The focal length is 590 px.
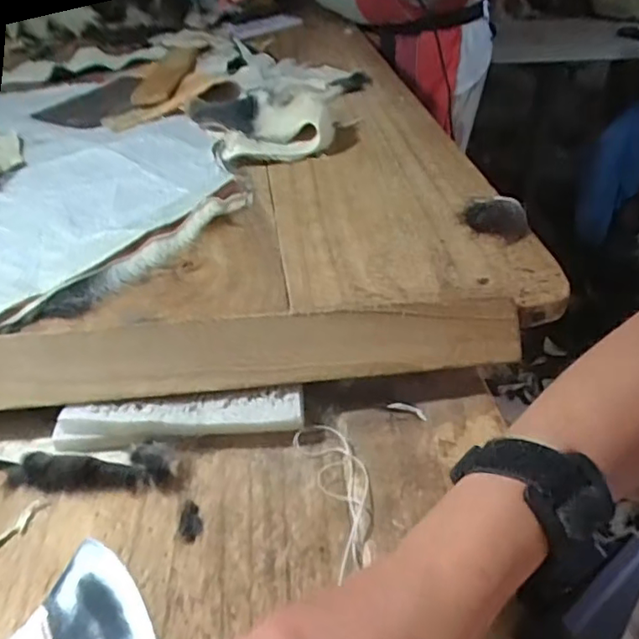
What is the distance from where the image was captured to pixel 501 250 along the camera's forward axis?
444mm

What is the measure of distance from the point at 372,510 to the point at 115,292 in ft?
0.791

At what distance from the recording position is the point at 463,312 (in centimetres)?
37.8

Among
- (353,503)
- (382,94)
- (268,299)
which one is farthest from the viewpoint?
(382,94)

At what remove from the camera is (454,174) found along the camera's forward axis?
553 millimetres

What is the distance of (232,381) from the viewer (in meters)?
0.369

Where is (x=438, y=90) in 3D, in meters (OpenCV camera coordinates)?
(0.226, -0.434, 1.123)

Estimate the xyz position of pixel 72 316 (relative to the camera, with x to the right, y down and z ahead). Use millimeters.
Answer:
(-172, -2, 411)

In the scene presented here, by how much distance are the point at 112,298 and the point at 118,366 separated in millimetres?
79

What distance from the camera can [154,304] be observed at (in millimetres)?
422

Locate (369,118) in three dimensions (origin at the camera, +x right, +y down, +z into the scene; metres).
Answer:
(0.058, -0.235, 0.691)

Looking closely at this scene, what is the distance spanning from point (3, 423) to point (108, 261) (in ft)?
0.460

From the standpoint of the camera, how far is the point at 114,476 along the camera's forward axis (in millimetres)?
344

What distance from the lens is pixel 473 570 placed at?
0.743ft

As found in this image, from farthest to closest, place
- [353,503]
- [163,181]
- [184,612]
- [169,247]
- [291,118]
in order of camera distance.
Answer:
[291,118]
[163,181]
[169,247]
[353,503]
[184,612]

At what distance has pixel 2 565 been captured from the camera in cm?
31.1

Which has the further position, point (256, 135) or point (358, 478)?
point (256, 135)

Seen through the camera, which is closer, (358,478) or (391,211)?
(358,478)

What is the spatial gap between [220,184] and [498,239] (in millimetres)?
252

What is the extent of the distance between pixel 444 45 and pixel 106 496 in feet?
3.090

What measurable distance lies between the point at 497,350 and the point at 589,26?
5.541 ft

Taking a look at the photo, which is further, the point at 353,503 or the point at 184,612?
the point at 353,503

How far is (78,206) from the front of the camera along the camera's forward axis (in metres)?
0.526
